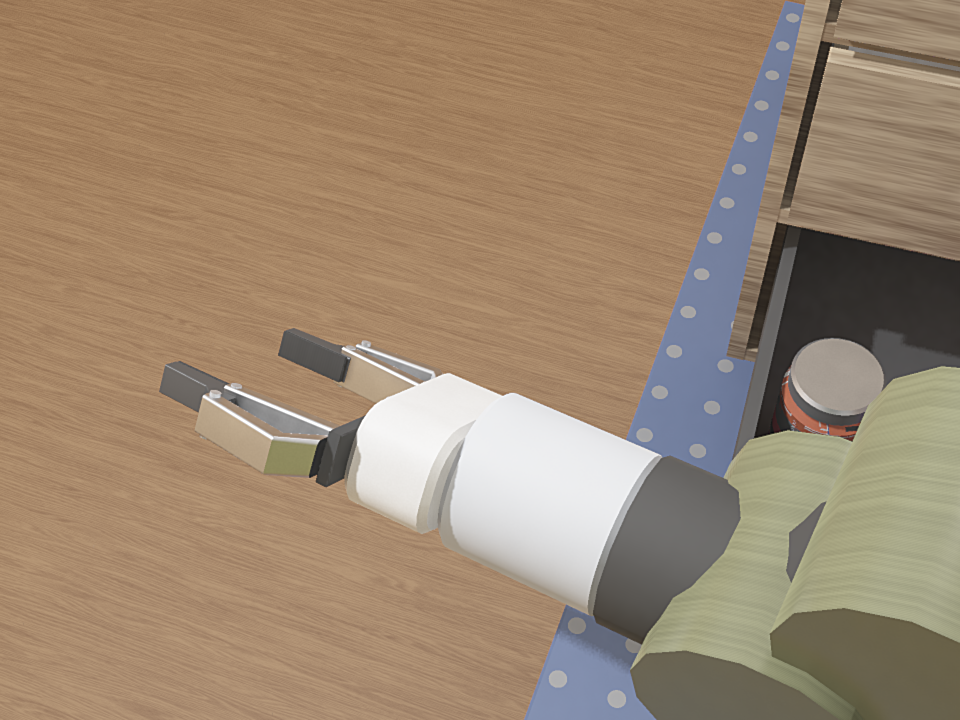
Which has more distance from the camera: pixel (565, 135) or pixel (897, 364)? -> pixel (565, 135)
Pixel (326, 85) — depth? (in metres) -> 2.39
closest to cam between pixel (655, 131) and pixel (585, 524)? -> pixel (585, 524)
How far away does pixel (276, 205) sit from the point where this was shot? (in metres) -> 2.23
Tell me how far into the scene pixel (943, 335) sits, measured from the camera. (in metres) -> 0.97
